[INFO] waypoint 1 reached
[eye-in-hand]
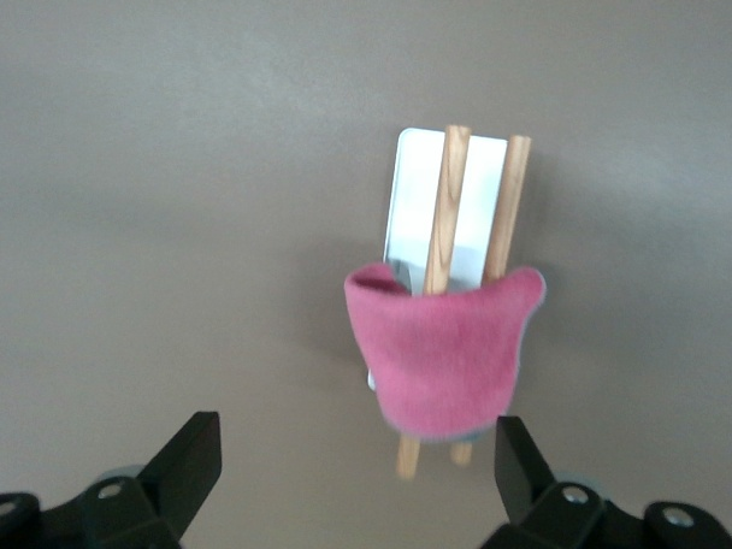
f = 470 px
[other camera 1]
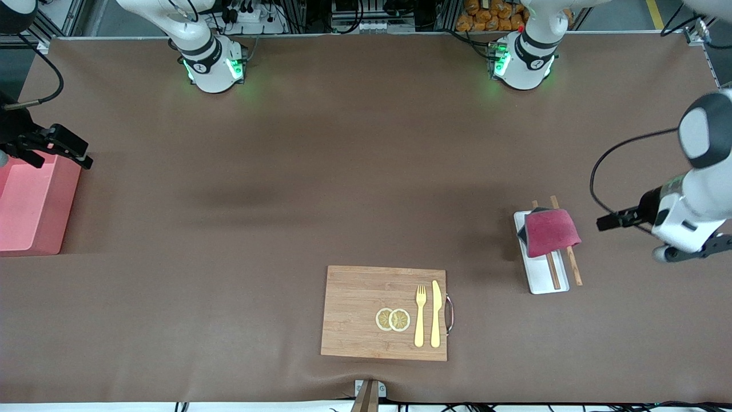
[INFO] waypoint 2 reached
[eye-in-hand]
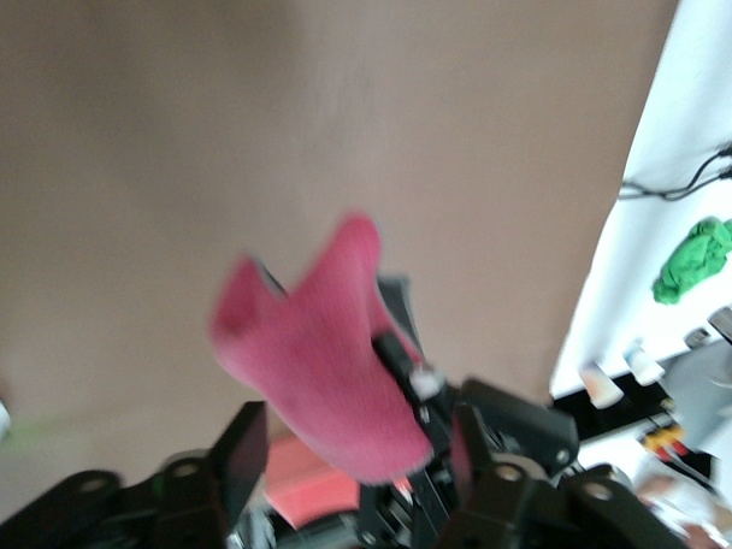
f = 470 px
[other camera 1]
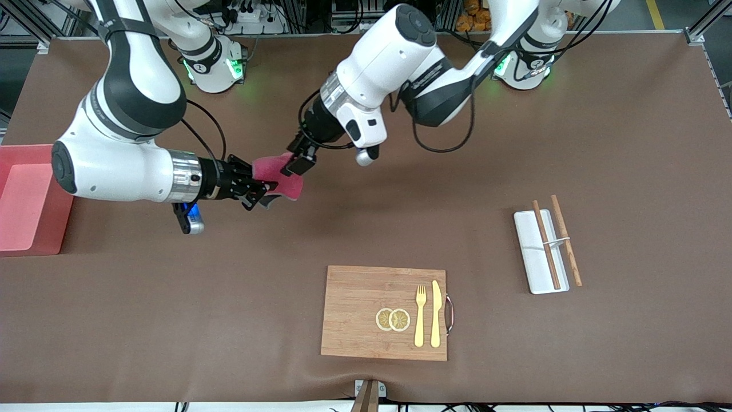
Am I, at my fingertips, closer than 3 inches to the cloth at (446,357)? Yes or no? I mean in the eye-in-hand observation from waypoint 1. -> No
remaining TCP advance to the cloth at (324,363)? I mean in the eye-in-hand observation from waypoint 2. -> 2.0 inches
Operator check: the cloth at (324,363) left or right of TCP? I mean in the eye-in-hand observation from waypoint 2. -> Left
